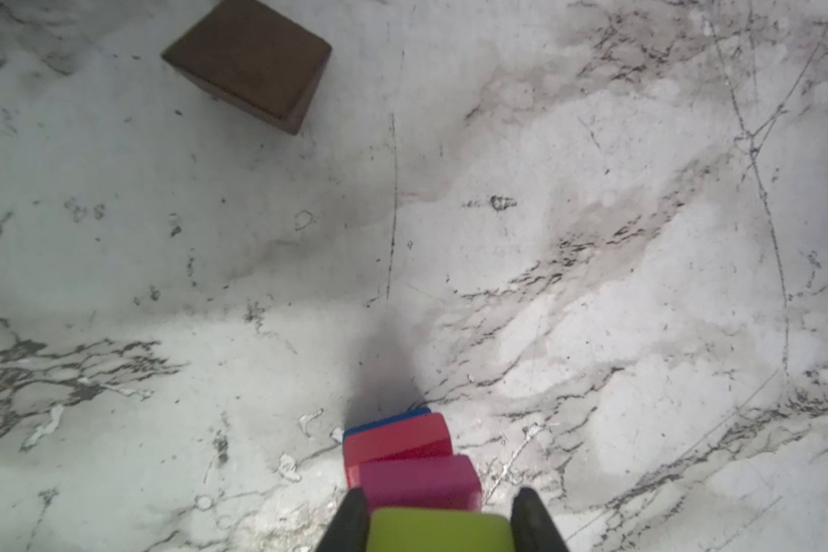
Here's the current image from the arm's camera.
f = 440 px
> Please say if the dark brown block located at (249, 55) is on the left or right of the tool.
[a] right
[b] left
b
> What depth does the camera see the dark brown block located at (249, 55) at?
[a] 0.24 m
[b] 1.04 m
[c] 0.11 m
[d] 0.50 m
c
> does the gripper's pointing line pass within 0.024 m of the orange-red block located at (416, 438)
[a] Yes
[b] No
a
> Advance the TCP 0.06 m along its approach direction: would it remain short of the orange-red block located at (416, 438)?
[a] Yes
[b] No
b
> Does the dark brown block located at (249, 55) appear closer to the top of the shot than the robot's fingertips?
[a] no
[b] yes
b
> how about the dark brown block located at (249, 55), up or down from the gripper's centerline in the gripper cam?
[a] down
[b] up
b
